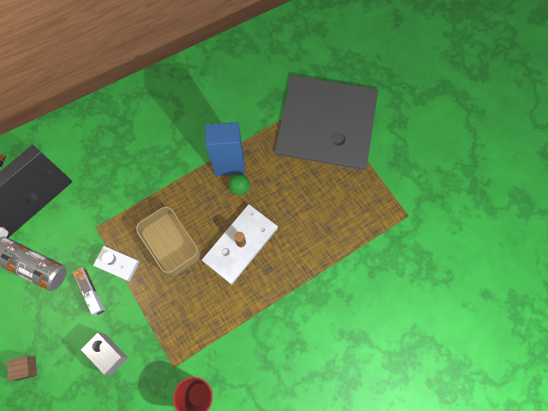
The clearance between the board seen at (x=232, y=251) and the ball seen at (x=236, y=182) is 2.2 cm.
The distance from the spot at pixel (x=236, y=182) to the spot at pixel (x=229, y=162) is 4.4 cm.
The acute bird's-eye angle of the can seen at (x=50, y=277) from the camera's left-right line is 25°.
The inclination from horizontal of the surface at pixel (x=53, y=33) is 90°.
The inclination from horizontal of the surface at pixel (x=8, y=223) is 90°.
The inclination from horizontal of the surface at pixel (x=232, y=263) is 0°.
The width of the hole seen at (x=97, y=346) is 2.0 cm.
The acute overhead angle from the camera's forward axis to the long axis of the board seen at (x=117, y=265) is 66°.
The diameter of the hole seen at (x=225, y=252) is 1.6 cm.
